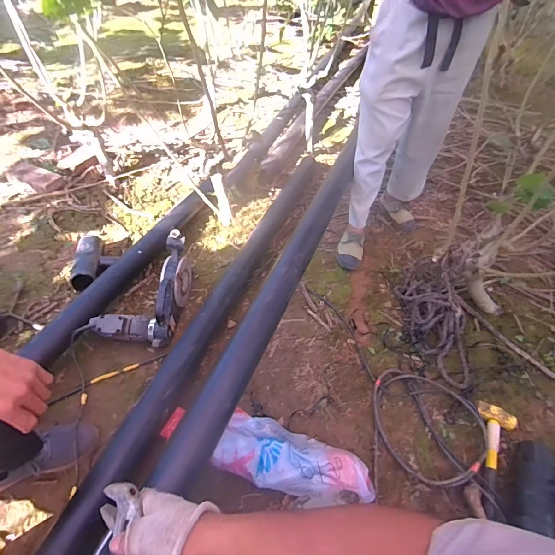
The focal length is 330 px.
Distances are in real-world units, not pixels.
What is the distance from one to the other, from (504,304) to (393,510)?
1262 millimetres

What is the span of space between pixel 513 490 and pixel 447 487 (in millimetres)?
172

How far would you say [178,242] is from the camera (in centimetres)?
109.6

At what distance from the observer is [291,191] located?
163.7 cm

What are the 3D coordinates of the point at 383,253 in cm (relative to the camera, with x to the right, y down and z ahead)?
(45.5, -10.2, 142.3)

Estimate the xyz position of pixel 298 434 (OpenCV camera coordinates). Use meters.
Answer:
(0.057, 0.433, 0.917)

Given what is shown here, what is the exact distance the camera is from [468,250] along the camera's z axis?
1209 mm

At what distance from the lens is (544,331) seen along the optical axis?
49.74 inches

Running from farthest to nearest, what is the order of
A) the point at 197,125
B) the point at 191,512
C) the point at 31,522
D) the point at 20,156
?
the point at 197,125 → the point at 20,156 → the point at 31,522 → the point at 191,512

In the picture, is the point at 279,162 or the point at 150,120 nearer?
the point at 279,162

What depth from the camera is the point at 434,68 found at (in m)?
1.076

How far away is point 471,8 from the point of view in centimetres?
92.3

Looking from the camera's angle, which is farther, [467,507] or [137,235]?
[137,235]

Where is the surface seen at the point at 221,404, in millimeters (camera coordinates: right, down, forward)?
(-112, 256, 667)

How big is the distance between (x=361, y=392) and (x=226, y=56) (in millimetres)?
2006

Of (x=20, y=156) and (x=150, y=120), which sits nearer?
(x=20, y=156)

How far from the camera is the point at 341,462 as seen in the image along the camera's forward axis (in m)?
0.819

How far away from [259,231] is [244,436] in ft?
2.557

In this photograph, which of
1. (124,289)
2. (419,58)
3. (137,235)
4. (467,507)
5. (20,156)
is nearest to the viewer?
(467,507)

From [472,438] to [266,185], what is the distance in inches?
54.02

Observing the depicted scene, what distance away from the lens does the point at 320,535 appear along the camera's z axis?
13.73 inches

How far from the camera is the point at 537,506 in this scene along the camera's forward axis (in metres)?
0.841

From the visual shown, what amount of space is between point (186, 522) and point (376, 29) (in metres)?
1.287
